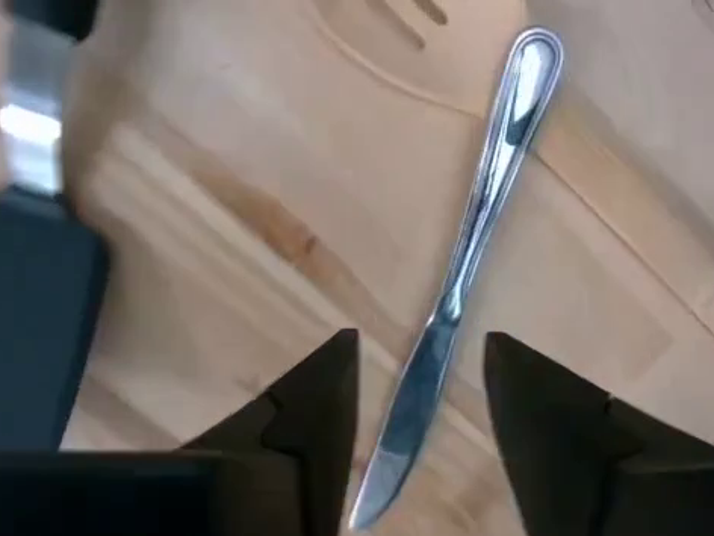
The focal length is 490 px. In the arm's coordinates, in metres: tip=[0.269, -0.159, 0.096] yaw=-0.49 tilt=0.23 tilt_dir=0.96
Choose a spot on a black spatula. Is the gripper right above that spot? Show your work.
Black spatula: pixel (2, 265)
Going straight down, the gripper lands at: (395, 285)
Gap right in the image ≈ -0.165 m
Gap up in the image ≈ 0.014 m
Image right, in the arm's axes = (cos(yaw), sin(yaw)) = (cos(-0.49), sin(-0.49)) = (0.882, -0.471)
Image up, in the arm's axes = (-sin(yaw), cos(yaw)) = (0.471, 0.882)
Move = gap right × image right + gap up × image up = -0.165 × (0.882, -0.471) + 0.014 × (0.471, 0.882) = (-0.139, 0.090) m
New position = tip + move = (0.269, -0.159) + (-0.139, 0.090) = (0.130, -0.069) m
Distance to move = √((-0.139)² + 0.090²) = 0.166 m
Lined up (within 0.02 m)? 0.166 ≥ 0.02, so no
